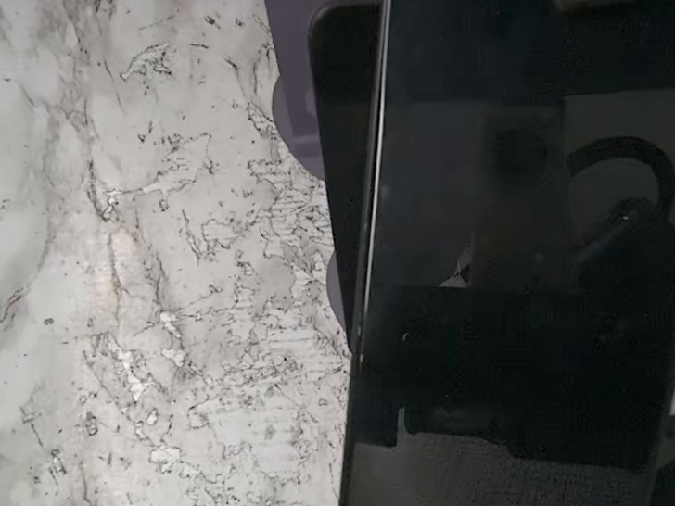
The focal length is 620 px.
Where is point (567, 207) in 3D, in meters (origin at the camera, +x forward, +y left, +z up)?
(0.121, -0.047, 0.009)

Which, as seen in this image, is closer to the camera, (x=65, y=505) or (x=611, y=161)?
(x=611, y=161)

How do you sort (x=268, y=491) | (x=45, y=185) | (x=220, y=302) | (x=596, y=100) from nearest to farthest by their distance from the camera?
(x=596, y=100)
(x=268, y=491)
(x=220, y=302)
(x=45, y=185)

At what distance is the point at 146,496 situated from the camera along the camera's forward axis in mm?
327

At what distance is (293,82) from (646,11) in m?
0.21

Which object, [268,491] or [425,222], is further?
[268,491]

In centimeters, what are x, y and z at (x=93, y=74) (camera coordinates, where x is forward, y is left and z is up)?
(39.2, 13.0, 8.9)

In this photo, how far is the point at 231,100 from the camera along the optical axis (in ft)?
1.25

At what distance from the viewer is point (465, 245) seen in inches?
5.06

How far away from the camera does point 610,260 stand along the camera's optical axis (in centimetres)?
11.9

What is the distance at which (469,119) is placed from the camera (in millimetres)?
125

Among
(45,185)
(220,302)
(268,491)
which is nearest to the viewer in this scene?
(268,491)

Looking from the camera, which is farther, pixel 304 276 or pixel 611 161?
pixel 304 276

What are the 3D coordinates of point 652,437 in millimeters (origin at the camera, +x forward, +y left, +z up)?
(121, -68, -37)

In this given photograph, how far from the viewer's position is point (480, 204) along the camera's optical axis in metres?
0.13

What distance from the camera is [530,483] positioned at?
13.0 centimetres

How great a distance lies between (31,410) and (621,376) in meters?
0.31

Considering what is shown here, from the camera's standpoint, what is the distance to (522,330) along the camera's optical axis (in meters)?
0.13

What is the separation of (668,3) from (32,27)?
0.37 meters

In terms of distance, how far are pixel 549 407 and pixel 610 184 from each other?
0.149 ft

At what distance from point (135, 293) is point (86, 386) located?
0.169ft

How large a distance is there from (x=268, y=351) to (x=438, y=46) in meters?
0.24

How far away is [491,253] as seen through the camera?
127 mm
